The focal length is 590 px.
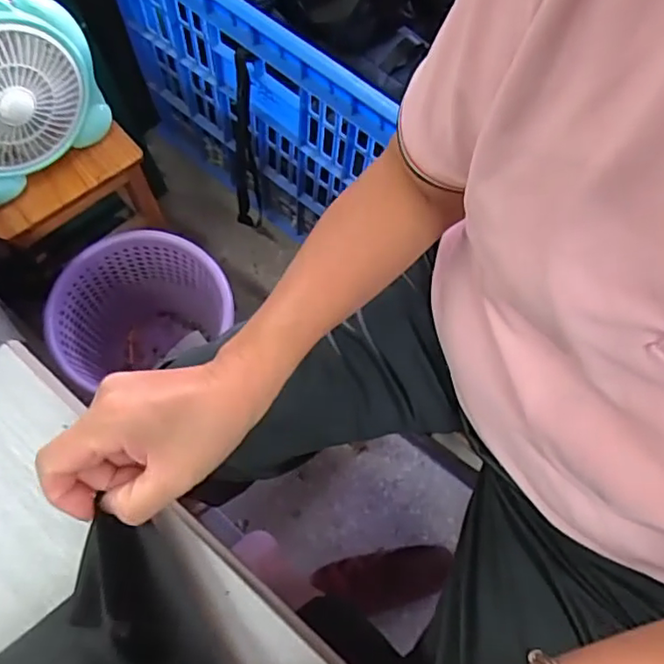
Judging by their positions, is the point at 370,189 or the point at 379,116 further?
the point at 379,116

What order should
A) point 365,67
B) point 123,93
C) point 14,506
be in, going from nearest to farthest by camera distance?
point 14,506 < point 365,67 < point 123,93

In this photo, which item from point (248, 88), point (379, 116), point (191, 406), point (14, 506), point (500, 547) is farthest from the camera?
point (248, 88)

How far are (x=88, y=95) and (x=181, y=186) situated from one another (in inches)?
22.96

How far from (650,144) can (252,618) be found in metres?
0.333

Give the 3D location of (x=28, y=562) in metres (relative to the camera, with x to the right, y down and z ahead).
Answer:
(-0.186, 0.140, 0.367)

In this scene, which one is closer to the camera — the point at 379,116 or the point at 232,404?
the point at 232,404

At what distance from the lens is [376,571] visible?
3.300 feet

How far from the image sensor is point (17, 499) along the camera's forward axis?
0.381 metres

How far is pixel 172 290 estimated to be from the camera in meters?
1.085

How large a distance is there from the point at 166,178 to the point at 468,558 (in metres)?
1.098

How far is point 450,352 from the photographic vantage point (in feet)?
1.568

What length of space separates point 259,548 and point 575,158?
0.714m

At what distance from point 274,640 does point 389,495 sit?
29.96 inches

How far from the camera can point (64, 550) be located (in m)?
0.369

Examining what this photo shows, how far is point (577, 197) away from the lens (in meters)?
0.257

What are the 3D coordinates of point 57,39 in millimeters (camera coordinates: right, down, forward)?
(-330, -351, 679)

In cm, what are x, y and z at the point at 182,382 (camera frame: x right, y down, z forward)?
(-8.6, 2.8, 33.8)

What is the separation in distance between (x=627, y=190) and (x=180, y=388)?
0.242 meters

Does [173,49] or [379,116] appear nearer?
[379,116]

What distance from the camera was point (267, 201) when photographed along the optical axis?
1119mm

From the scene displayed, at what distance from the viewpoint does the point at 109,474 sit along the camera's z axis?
1.137 feet

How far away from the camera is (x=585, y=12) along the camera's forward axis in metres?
0.214
